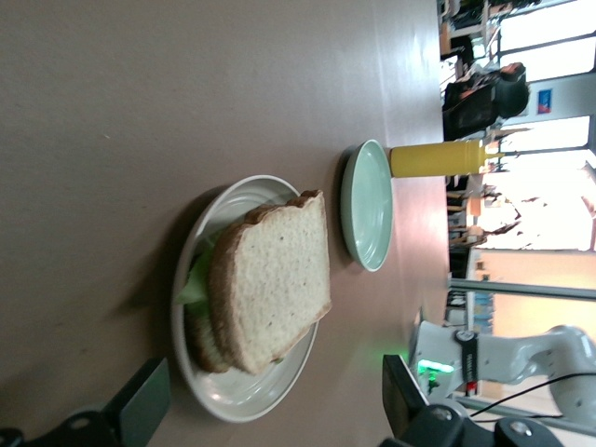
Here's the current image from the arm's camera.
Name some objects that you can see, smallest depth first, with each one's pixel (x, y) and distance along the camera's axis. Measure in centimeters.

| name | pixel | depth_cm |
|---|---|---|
| sandwich | [250, 296] | 22.1 |
| white plate | [235, 396] | 28.5 |
| light green bowl | [367, 199] | 59.4 |
| yellow squeeze bottle | [456, 157] | 64.3 |

